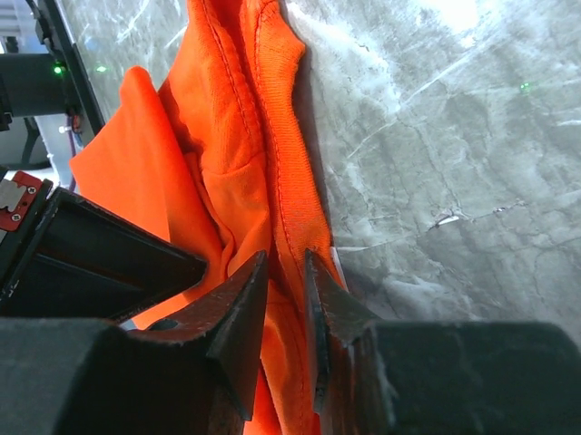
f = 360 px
At what distance from the camera does point 347,152 appear? In centimetres, please. Leave out the unit. Answer: 12.1
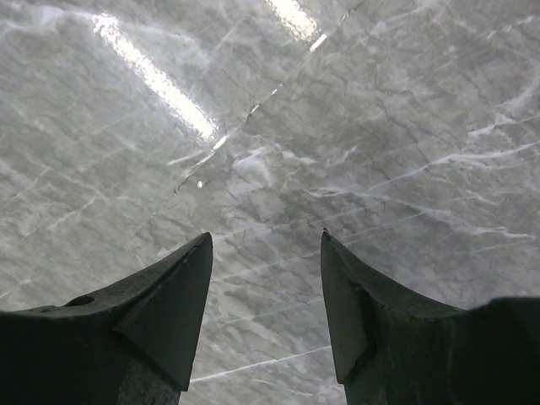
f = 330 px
At what distance from the camera does point 88,165 appear? In centimetres, please. Leave out the unit. Answer: 20.6
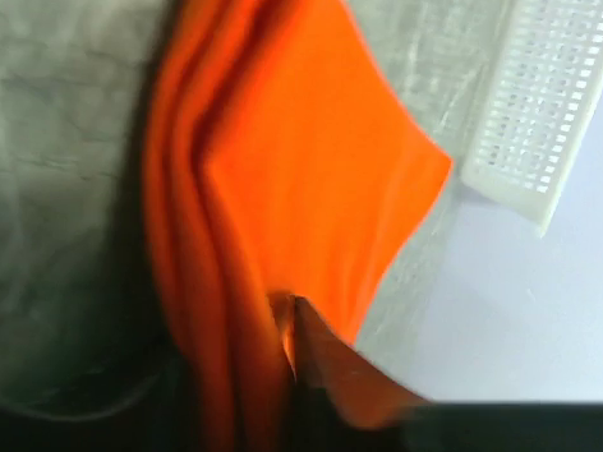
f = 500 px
At what distance from the camera does point 284,88 appear? In centimetres, please. Leave out the unit. Answer: 12.9
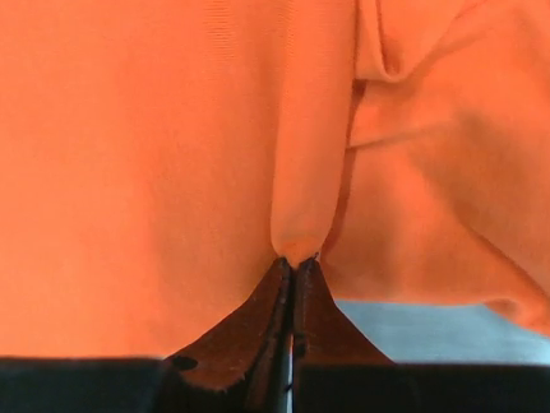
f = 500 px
At what distance from the camera does point 123,176 appear? In centimetres, please. Leave out the unit. Answer: 14.2
